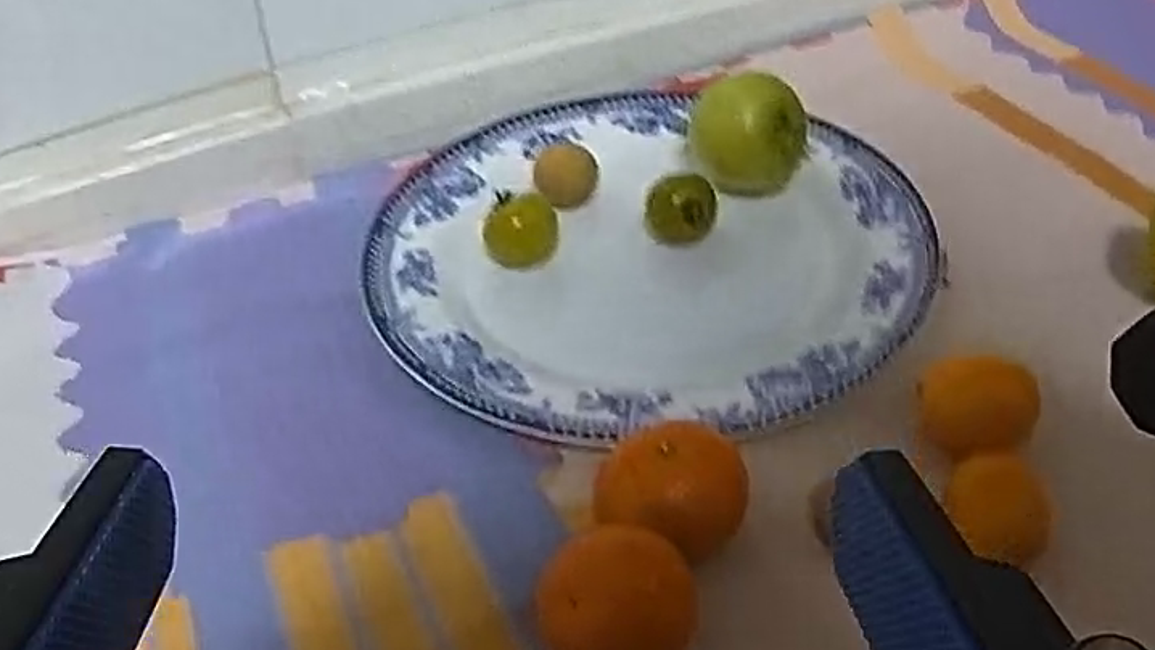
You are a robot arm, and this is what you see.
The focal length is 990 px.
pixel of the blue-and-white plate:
<676, 330>
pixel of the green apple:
<748, 132>
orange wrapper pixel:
No orange wrapper in view
